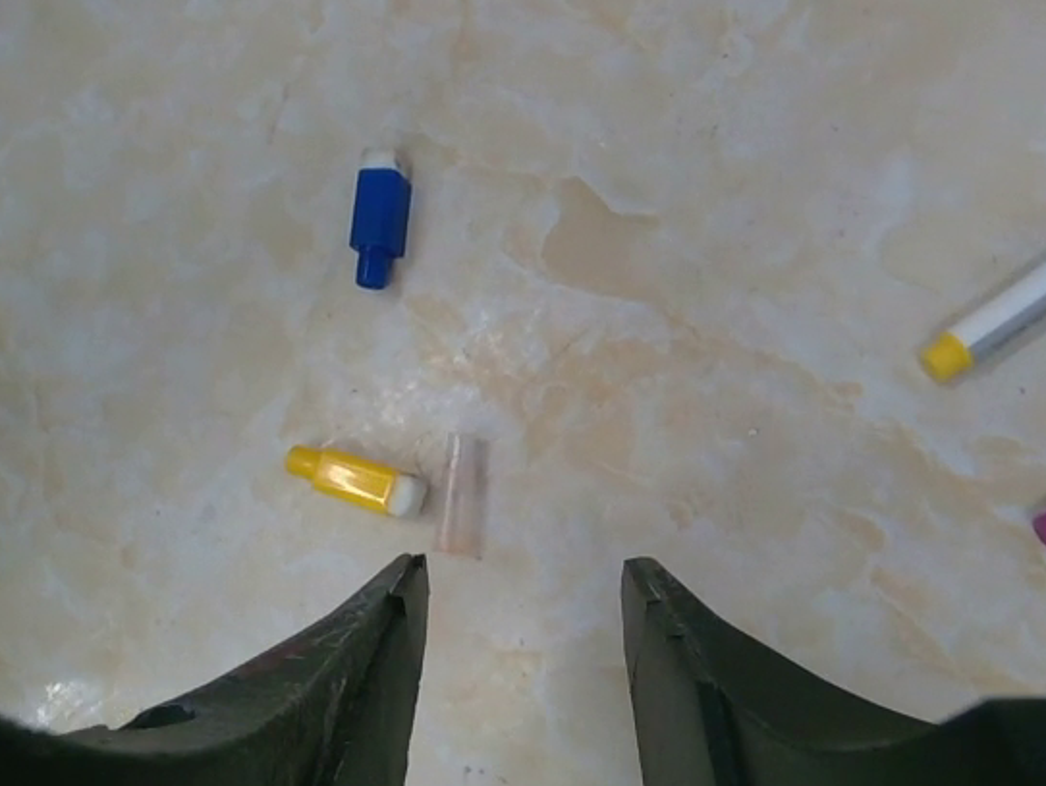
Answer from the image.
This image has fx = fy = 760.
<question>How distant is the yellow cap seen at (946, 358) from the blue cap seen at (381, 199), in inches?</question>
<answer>Around 6.2 inches.</answer>
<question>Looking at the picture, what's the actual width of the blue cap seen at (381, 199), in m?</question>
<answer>It measures about 0.015 meters.</answer>
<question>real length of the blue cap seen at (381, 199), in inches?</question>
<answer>Maybe 1.5 inches.</answer>
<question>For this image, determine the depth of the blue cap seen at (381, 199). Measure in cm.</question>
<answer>That's 21.6 centimeters.</answer>
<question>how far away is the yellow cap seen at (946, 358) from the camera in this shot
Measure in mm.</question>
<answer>It's 182 millimeters away.</answer>
